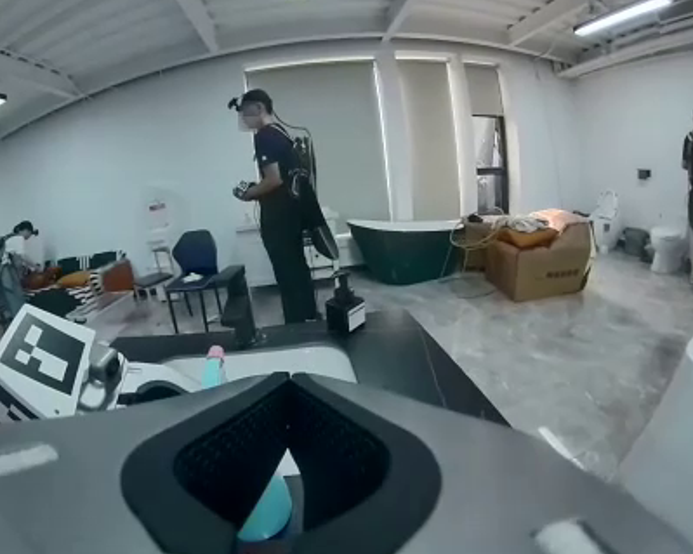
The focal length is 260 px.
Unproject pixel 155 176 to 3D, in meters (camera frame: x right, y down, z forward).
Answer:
(-2.158, -1.132, 2.360)

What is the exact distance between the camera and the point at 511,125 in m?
3.11

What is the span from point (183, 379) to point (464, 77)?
4.00 m

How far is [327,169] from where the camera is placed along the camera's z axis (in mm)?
2854

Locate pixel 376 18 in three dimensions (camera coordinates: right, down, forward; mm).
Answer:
(454, -2776, 2110)

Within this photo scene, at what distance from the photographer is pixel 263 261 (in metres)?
2.54

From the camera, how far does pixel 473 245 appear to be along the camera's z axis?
2458mm

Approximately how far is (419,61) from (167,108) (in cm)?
312.0

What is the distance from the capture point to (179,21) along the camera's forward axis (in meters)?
1.45

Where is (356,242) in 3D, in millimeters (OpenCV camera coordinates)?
(111, -352, 2680)

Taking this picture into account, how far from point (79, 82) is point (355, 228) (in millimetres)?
3745

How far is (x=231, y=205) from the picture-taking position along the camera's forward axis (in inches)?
105.09

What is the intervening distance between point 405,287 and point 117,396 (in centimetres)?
255.7

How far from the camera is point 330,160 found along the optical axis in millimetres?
2831

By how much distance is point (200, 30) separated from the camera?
59.56 inches

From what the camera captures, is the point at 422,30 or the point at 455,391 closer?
the point at 455,391

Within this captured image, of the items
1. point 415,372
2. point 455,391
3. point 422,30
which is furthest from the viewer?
point 422,30

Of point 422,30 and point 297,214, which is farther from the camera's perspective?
point 422,30

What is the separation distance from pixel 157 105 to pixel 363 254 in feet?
9.56

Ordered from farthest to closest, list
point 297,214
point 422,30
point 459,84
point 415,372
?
point 459,84
point 422,30
point 297,214
point 415,372

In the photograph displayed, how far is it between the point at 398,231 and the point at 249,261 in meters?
1.49

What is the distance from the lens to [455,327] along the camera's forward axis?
1.89 m
